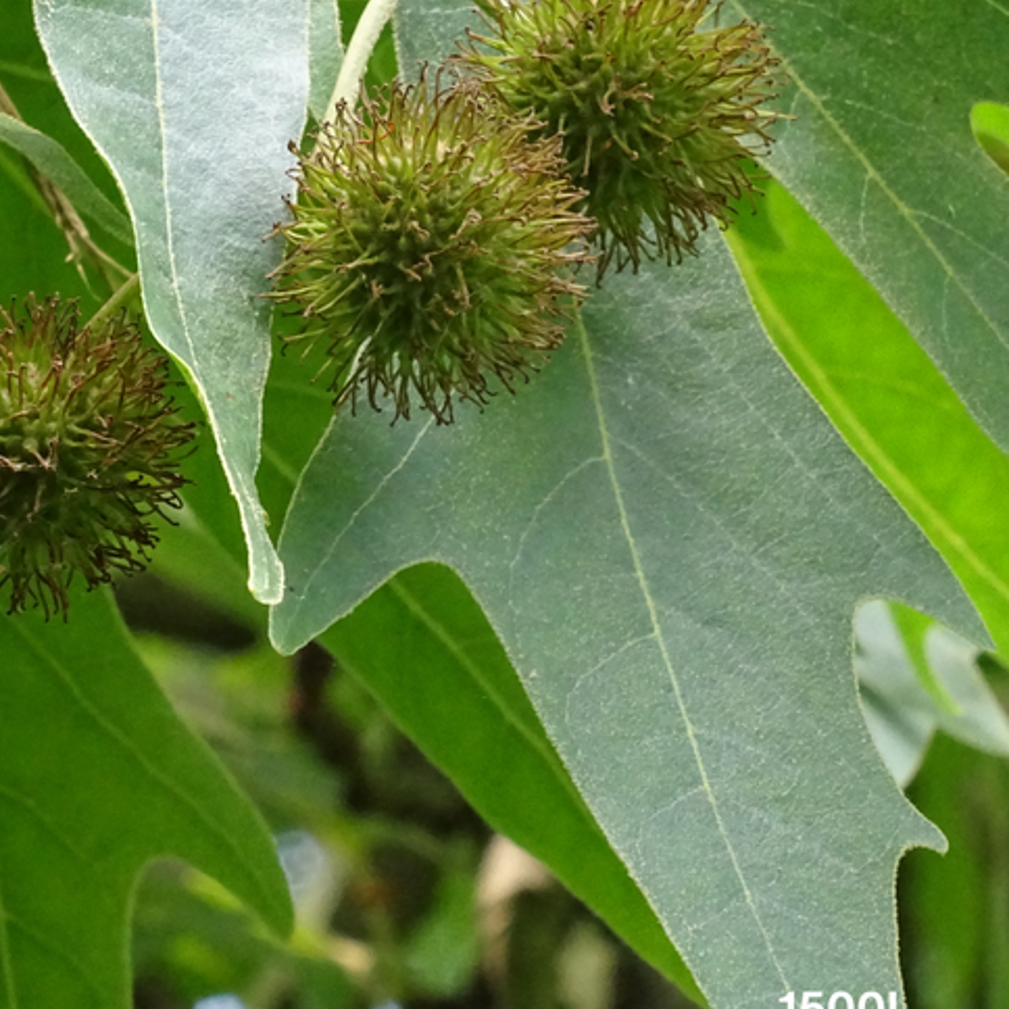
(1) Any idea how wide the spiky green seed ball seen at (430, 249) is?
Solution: That'd be about 2.8 centimeters.
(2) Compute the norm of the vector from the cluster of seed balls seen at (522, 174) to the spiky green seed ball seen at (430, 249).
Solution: Just about 1.1 centimeters.
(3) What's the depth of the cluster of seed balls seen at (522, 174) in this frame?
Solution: Estimated at 22.1 centimeters.
